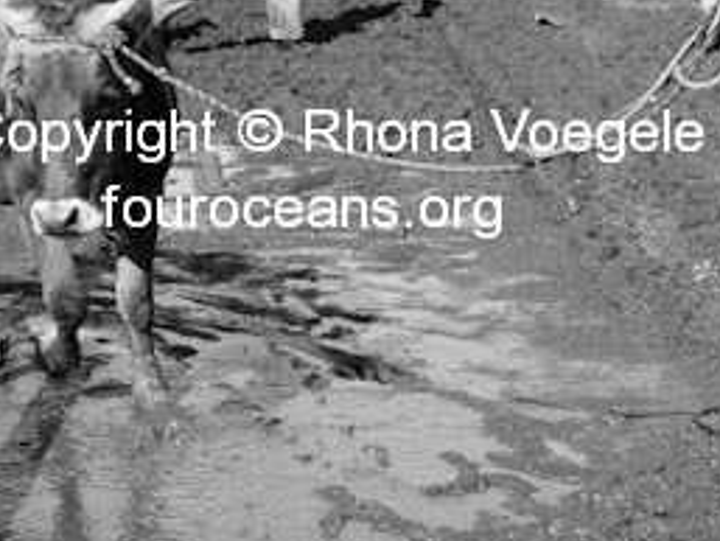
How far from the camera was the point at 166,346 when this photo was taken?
7.73m

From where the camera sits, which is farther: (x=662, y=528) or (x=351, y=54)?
(x=351, y=54)

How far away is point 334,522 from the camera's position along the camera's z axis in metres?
5.96

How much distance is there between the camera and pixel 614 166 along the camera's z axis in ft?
34.5

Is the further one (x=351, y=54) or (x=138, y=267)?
(x=351, y=54)

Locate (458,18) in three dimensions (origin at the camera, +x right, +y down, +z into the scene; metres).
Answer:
(0.74, -1.91, 15.17)

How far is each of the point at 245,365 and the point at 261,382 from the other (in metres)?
0.21

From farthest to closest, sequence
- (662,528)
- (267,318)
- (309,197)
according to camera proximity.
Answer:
(309,197) > (267,318) > (662,528)

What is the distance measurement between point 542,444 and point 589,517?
764mm

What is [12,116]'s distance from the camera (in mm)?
6543

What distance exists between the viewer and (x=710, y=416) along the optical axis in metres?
6.52

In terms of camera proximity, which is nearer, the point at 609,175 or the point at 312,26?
the point at 609,175

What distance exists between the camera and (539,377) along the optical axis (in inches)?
289

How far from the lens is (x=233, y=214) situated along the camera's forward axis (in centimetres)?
985

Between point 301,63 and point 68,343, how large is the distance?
6294mm

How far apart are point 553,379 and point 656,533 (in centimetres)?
171

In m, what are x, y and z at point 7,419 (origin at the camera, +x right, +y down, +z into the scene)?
(-1.22, 0.51, 6.95)

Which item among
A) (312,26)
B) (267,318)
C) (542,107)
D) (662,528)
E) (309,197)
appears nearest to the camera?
(662,528)

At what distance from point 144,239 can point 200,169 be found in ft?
12.4

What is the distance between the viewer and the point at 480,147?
1107cm

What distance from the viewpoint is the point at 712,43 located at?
230 inches

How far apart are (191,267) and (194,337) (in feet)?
3.81

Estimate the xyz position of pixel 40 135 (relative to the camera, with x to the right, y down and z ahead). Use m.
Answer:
(-1.01, -0.43, 6.33)
